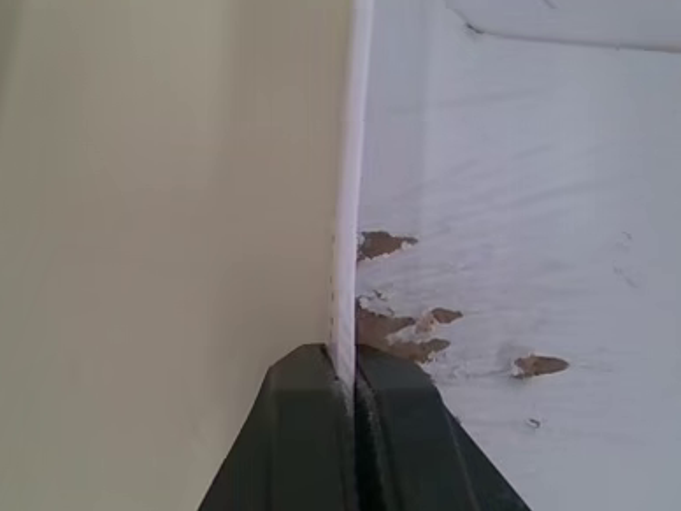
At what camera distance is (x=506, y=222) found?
113 millimetres

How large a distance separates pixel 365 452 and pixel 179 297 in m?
0.046

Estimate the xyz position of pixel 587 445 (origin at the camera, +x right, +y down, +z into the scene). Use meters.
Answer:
(0.039, 0.030, 0.112)

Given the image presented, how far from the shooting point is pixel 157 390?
104 millimetres

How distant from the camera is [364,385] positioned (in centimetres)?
7.9

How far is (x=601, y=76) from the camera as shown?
11.7 cm

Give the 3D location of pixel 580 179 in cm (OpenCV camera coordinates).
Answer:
(3.8, -1.2, 11.5)

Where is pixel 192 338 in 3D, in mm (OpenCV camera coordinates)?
(-23, 13, 105)

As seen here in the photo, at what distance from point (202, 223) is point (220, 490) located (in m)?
0.051

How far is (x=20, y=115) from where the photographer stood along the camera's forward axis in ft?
0.351

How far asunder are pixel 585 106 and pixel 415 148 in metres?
0.029

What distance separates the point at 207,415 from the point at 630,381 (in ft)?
0.221

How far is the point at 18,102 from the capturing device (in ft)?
0.351

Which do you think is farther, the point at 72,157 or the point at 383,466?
the point at 72,157

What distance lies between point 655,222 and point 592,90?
23mm

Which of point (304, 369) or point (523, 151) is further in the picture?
point (523, 151)

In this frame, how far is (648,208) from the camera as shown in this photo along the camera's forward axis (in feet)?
0.382

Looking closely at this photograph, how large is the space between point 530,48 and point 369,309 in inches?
1.93

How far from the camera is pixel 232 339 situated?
105 millimetres

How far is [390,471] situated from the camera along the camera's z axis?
0.066m
